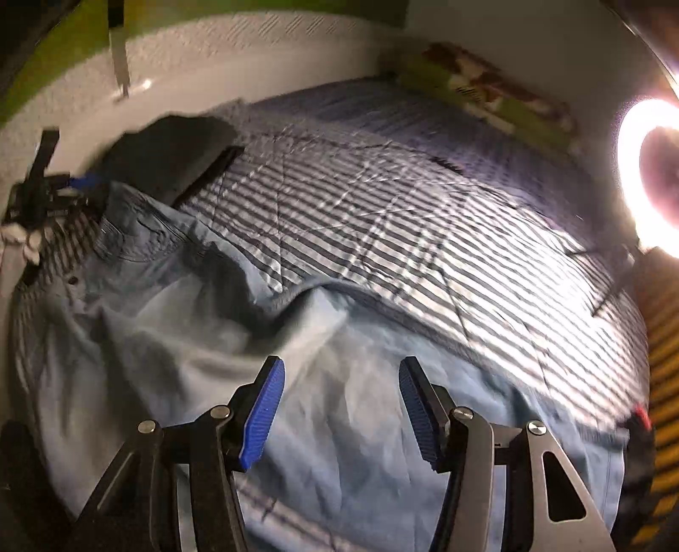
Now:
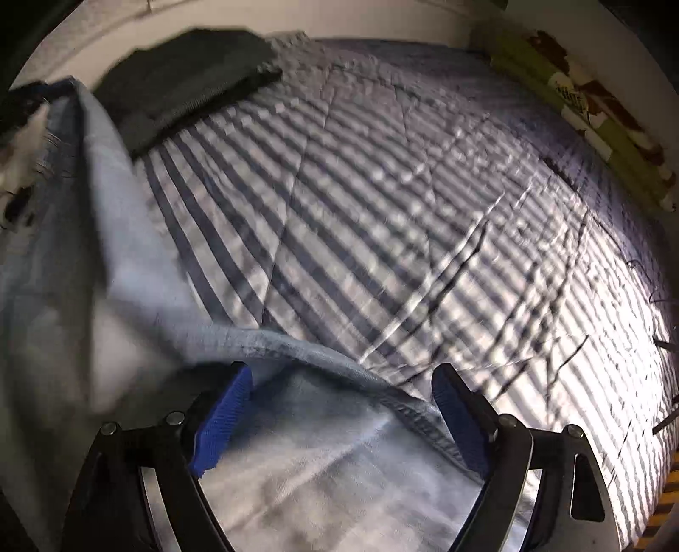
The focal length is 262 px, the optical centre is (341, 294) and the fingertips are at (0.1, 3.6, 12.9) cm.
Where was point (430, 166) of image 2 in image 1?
[350, 192]
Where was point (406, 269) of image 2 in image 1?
[345, 246]
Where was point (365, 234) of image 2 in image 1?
[321, 234]
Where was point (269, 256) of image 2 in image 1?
[277, 254]
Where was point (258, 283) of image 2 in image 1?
[276, 267]
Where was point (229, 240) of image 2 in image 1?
[253, 251]
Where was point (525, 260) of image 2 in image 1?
[415, 226]
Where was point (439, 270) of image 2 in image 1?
[363, 242]
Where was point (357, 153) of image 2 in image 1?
[307, 195]
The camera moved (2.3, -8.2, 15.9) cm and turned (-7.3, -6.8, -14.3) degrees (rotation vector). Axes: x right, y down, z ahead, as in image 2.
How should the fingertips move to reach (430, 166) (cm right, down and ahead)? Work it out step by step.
In image 1: (350, 192)
Lens distortion: too large to triangulate
Estimated depth ~ 21.6 cm
Right of the camera ~ 8.4 cm
Down from the camera ~ -12.1 cm
Offset = (right, down, depth) - fingertips = (8.4, -12.1, 21.6) - (0.1, 3.6, 12.9) = (8.3, -15.7, 8.7) cm
Between the fingers? no
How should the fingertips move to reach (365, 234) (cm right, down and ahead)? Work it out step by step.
In image 1: (321, 234)
Lens distortion: too large to triangulate
Estimated depth ~ 17.6 cm
Right of the camera ~ 1.6 cm
Down from the camera ~ -4.2 cm
Offset = (right, down, depth) - fingertips = (1.6, -4.2, 17.6) - (0.1, 3.6, 12.9) = (1.5, -7.8, 4.7) cm
Between the fingers? no
